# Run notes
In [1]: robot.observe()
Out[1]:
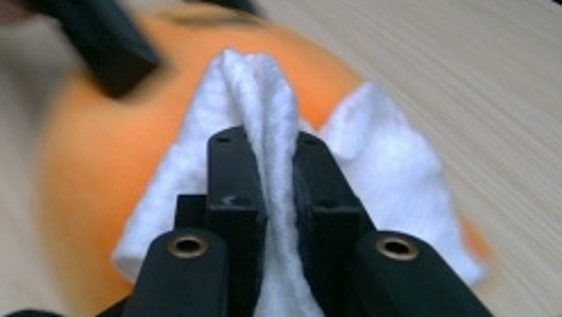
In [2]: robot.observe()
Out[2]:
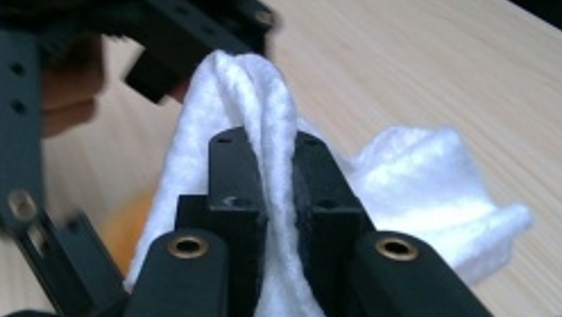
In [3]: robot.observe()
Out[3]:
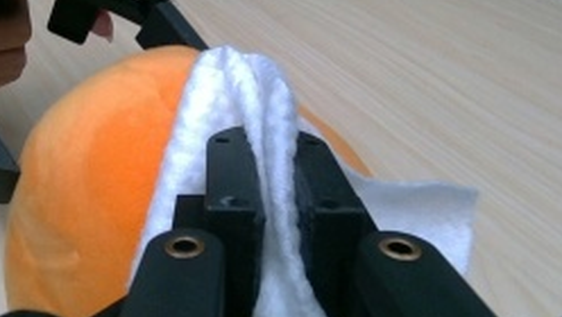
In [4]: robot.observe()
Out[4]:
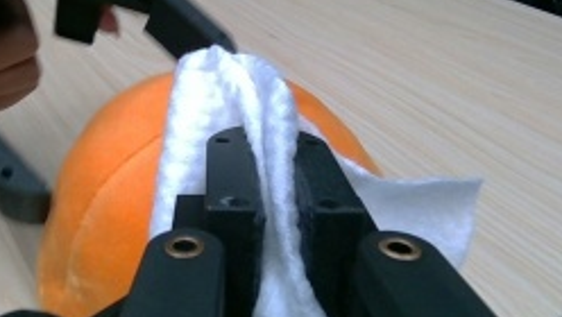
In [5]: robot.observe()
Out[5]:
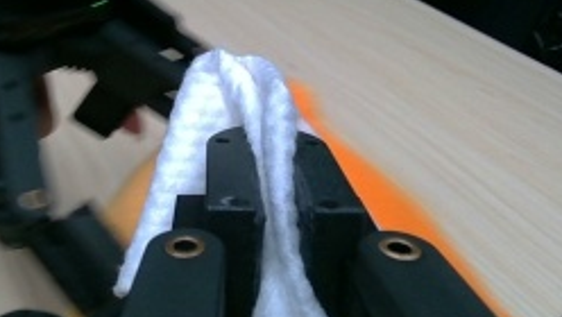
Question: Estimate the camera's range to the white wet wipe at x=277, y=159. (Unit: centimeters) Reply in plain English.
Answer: In this image, the depth of the white wet wipe at x=277, y=159 is roughly 9.7 cm.

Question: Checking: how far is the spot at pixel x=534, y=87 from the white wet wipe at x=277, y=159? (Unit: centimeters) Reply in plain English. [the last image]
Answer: The distance from the spot at pixel x=534, y=87 to the white wet wipe at x=277, y=159 is 46.1 cm.

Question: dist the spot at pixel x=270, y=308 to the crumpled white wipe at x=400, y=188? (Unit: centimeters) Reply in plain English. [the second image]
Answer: The distance separating the spot at pixel x=270, y=308 and the crumpled white wipe at x=400, y=188 is roughly 3.4 cm.

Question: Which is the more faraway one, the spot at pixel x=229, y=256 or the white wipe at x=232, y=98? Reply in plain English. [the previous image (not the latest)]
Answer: For the spot at pixel x=229, y=256 versus the white wipe at x=232, y=98, the deeper object is the white wipe at x=232, y=98.

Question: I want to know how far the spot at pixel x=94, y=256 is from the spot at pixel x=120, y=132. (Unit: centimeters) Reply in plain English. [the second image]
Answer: A string stretched from the spot at pixel x=94, y=256 to the spot at pixel x=120, y=132 would measure 19.8 cm.

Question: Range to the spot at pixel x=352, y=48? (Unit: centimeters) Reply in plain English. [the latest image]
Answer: The distance from the camera to the spot at pixel x=352, y=48 is 48.2 cm.

